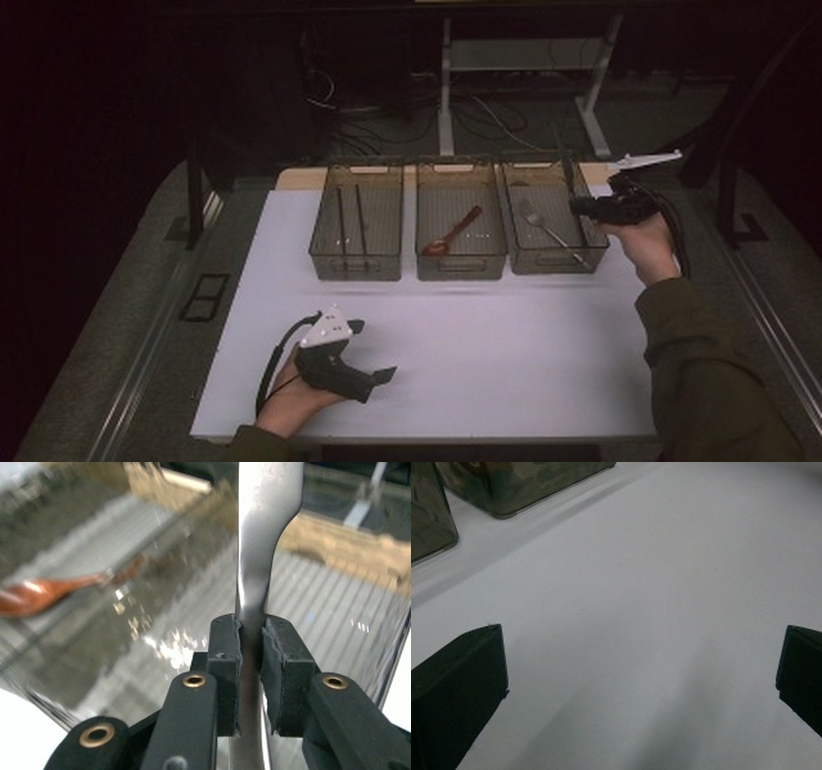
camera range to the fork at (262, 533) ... 93 millimeters
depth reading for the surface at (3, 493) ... 276 millimeters
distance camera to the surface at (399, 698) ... 189 millimeters
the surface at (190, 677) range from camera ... 70 millimeters
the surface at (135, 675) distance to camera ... 228 millimeters
